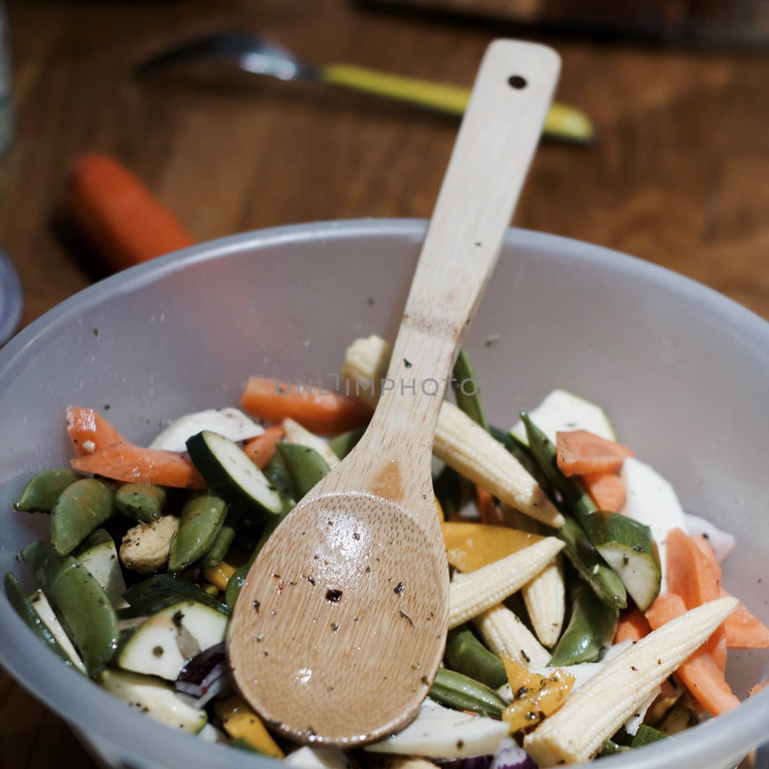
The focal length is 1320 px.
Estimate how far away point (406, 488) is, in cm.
43.1
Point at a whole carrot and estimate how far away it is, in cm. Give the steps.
Location: (120, 213)
Edge pixels: (72, 168), (166, 253)
Span in pixels = √((166 − 72)² + (253 − 168)²) = 127 px
Actual span ≈ 5.9 cm
Distance = focal length × actual span ÷ span in pixels = 1320 × 5.9 ÷ 127 = 61.3 cm
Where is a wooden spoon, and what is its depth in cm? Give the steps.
Location: (379, 503)
Edge pixels: (303, 740), (525, 46)
Span in pixels = √((525 − 303)² + (740 − 46)²) = 729 px
Actual span ≈ 23.4 cm
Distance = focal length × actual span ÷ span in pixels = 1320 × 23.4 ÷ 729 = 42.4 cm
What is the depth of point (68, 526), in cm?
42.2
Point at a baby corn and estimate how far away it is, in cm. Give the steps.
Location: (457, 438)
Edge pixels: (348, 350), (563, 524)
Span in pixels = √((563 − 348)² + (524 − 350)²) = 277 px
Actual span ≈ 9.9 cm
Distance = focal length × actual span ÷ span in pixels = 1320 × 9.9 ÷ 277 = 47.2 cm
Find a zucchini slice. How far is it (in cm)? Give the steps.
Location: (170, 640)
Edge pixels: (117, 665), (222, 613)
Span in pixels = √((222 − 117)² + (665 − 613)²) = 117 px
Actual span ≈ 3.5 cm
Distance = focal length × actual span ÷ span in pixels = 1320 × 3.5 ÷ 117 = 39.5 cm
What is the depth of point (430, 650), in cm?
40.3
